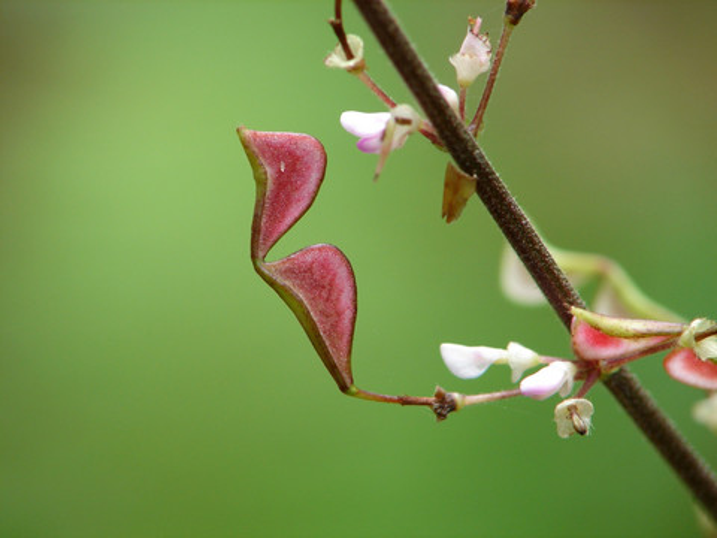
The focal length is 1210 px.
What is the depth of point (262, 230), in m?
0.06
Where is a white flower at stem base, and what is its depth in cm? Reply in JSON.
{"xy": [487, 357], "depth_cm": 6.6}
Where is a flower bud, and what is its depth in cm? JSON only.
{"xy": [471, 56], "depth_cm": 6.6}
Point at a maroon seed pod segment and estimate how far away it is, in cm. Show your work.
Pixel: (312, 265)
Edges: (268, 133), (345, 390)
Size in the image = sqrt((345 - 268)**2 + (390 - 133)**2) = 268 px
True size ~ 1.5 cm
Distance from the camera = focal length * true size / size in the image = 1210 * 1.5 / 268 = 6.8 cm
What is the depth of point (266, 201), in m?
0.06
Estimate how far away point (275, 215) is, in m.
0.07
